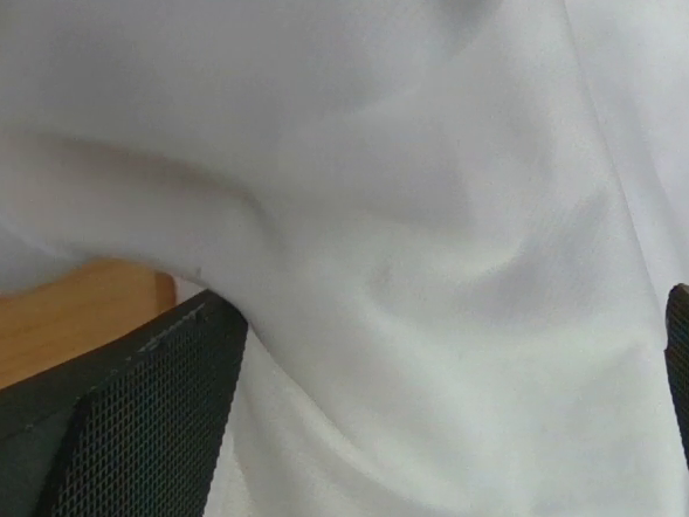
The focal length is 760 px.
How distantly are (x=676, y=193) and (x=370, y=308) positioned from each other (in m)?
0.121

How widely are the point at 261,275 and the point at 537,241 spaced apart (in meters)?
0.066

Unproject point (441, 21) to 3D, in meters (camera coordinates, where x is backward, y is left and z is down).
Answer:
(-0.156, -0.021, -0.050)

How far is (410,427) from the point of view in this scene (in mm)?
196

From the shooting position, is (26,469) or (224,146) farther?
(224,146)

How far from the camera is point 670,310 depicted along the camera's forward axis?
13.6 cm

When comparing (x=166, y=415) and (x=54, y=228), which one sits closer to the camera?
(x=166, y=415)

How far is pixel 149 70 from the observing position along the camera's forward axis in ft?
0.474

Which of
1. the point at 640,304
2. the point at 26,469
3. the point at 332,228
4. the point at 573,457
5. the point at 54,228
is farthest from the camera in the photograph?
the point at 573,457

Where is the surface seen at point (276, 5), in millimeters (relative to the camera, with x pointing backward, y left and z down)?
(-145, 13, -48)

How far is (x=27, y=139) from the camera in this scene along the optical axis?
5.70 inches

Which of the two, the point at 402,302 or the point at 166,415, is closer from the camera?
the point at 166,415

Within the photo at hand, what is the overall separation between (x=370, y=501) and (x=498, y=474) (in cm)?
3.7

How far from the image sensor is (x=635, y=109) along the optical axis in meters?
0.215

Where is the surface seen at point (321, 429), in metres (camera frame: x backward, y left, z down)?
(-0.194, 0.005, 0.042)

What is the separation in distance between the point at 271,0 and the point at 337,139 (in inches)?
1.20

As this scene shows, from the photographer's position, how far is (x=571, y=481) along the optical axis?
22.5cm

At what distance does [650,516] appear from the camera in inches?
9.59

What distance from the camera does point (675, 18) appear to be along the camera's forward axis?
8.22 inches

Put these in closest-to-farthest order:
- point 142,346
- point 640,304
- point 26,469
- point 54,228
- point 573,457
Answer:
point 26,469
point 142,346
point 54,228
point 640,304
point 573,457

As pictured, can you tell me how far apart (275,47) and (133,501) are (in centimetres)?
8.5

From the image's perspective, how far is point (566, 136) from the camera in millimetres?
176
